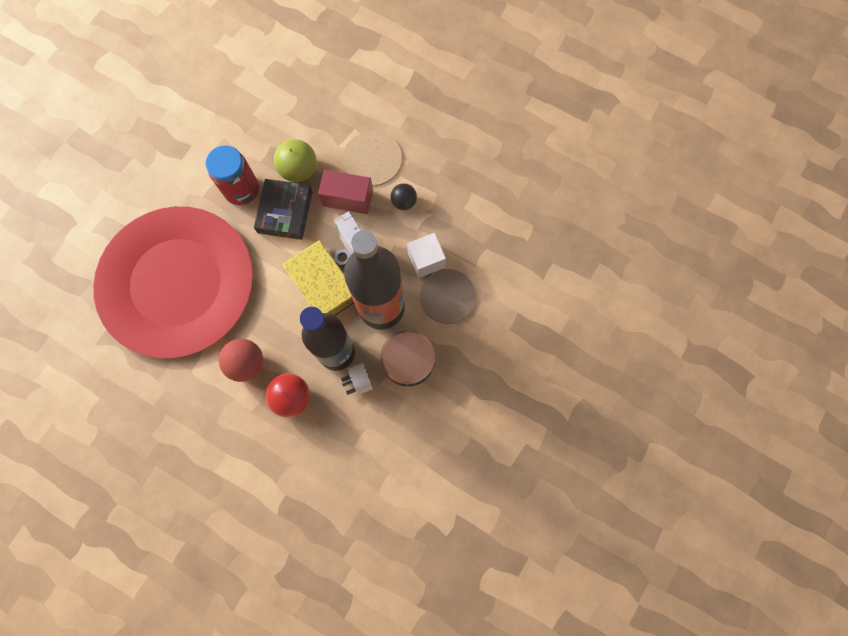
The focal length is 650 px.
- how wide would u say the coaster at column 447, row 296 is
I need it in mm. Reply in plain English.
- Best guess: 90mm.
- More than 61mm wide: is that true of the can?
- yep
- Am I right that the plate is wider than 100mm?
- yep
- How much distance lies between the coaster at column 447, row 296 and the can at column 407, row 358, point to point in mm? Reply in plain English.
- That's roughly 129mm.
